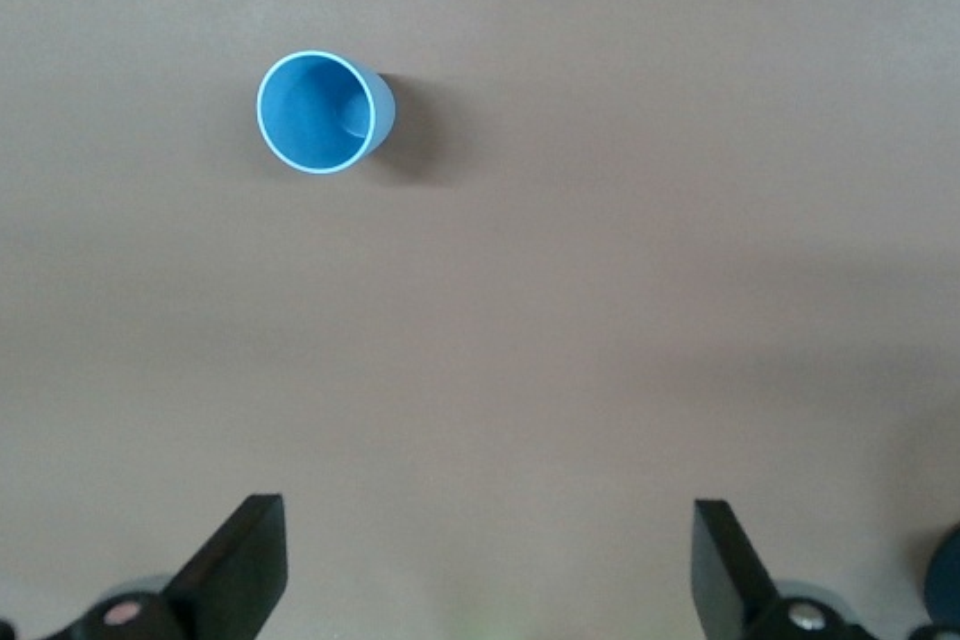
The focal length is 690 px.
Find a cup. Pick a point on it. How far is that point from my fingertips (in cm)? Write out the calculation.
Where the fingertips would meet: at (495, 515), depth ≈ 16.4 cm
Cup: at (328, 109), depth ≈ 54.4 cm
Ahead = object depth − fingertip depth = 54.4 − 16.4 = 38.0 cm
Right of the fingertips ≈ -15.7 cm
Down from the fingertips ≈ -18.1 cm
Straight-line distance = √(ahead² + right² + down²) = √(38.0² + (-15.7)² + (-18.1)²) = 44.9 cm
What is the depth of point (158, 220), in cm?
58.5
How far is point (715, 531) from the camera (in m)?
0.131
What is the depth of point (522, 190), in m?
0.563
